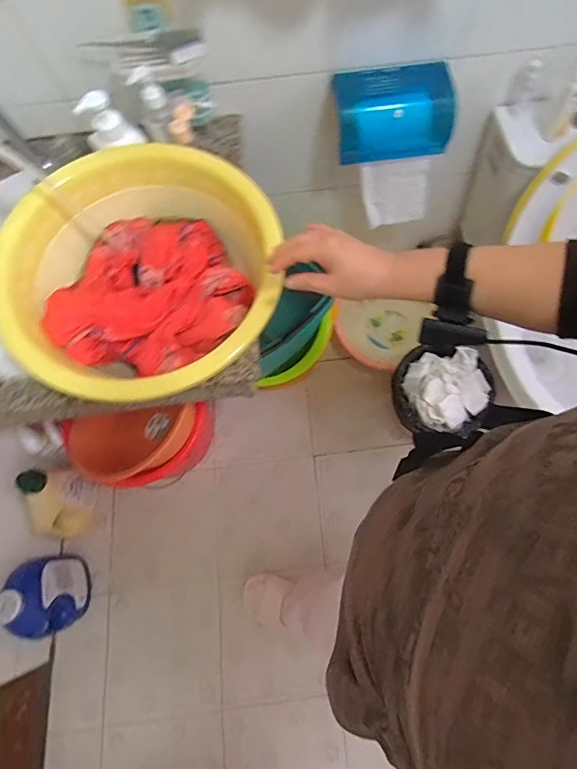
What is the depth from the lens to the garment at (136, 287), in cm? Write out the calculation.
Opposite edges: (47, 299), (254, 299)
Actual size across the line of sight ≈ 31.3 cm
Apparent size = 254 − 47 = 207 px
Focal length ≈ 460 px
Distance from the camera = focal length × actual size ÷ apparent size = 460 × 31.3 ÷ 207 = 69.6 cm
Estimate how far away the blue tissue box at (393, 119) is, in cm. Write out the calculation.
Opposite edges: (337, 118), (456, 103)
Actual size across the line of sight ≈ 24.2 cm
Apparent size = √((456 − 337)² + (118 − 103)²) = 120 px
Distance from the camera = focal length × actual size ÷ apparent size = 460 × 24.2 ÷ 120 = 92.8 cm
